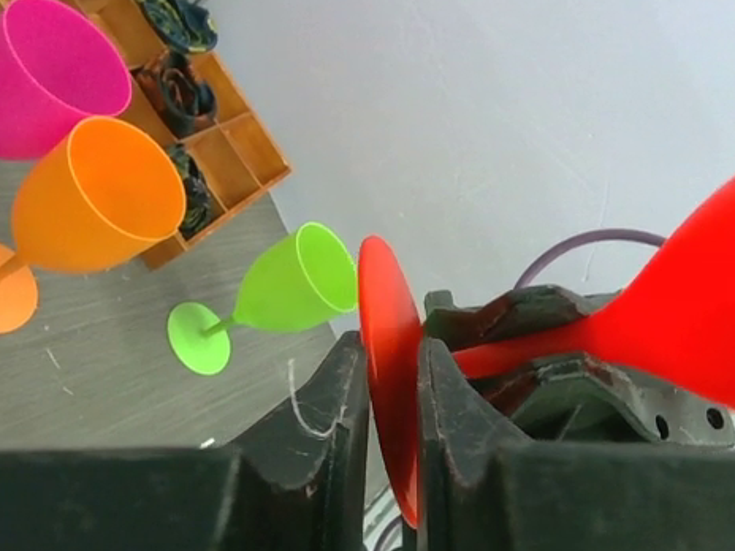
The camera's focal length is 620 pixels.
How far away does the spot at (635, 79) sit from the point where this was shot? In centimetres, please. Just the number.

66.7

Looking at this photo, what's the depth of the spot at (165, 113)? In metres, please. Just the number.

0.613

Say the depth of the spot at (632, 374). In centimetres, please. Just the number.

17.2

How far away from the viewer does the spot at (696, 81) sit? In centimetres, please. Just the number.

64.3

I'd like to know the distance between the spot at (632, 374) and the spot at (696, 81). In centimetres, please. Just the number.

59.3

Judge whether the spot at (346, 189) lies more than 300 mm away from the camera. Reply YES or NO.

YES

